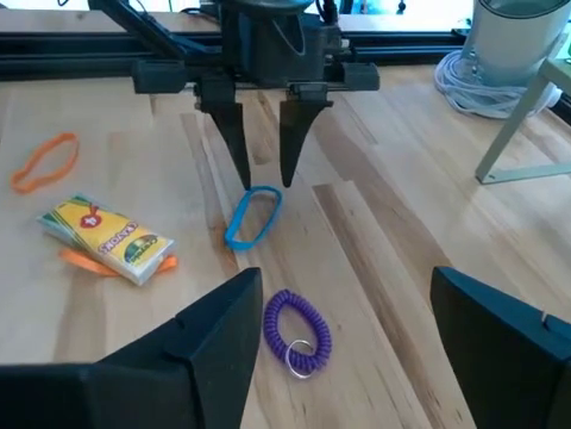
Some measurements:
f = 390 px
### How far is the spot at (563, 61) from where the picture was taken?
[a] 307 millimetres
[b] 582 millimetres
a

### Measure how much further back the spot at (327, 148) is relative to the spot at (313, 392).
[a] 121 millimetres
[b] 84 millimetres
[c] 172 millimetres
c

### Estimate the extra distance from the camera to the spot at (175, 97) compared with the spot at (317, 277).
[a] 148 millimetres
[b] 90 millimetres
a

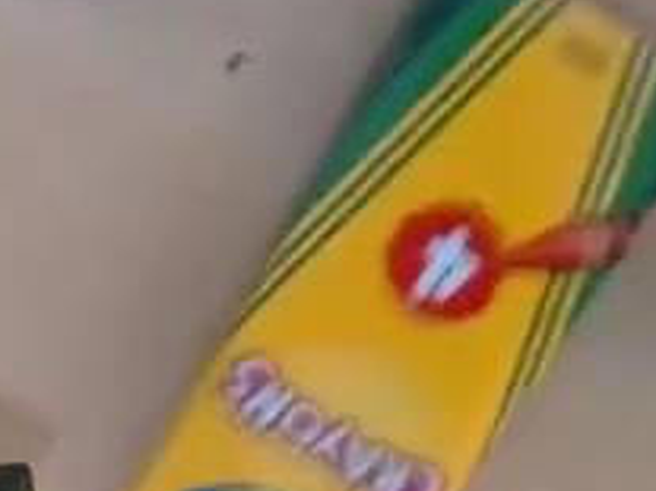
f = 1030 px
### How far is the spot at (324, 185) from where the picture was taken?
[a] 133 millimetres
[b] 285 millimetres
a

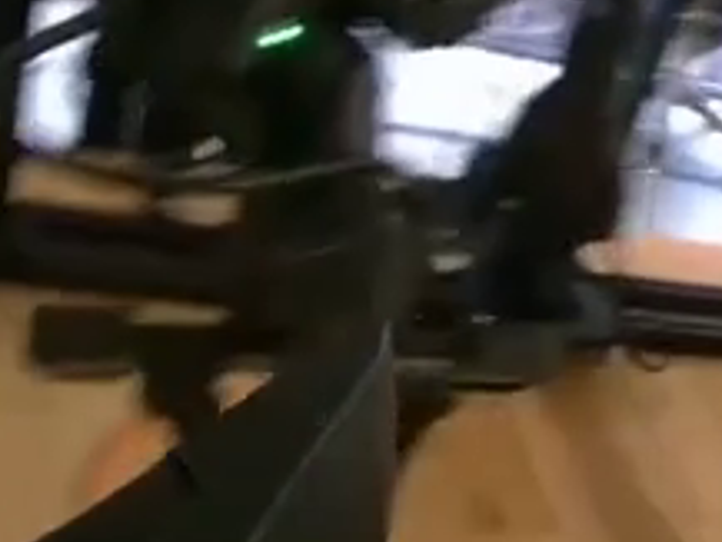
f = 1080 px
### How far is the spot at (597, 540) from where the picture was taken?
[a] 597 millimetres
[b] 957 millimetres
a

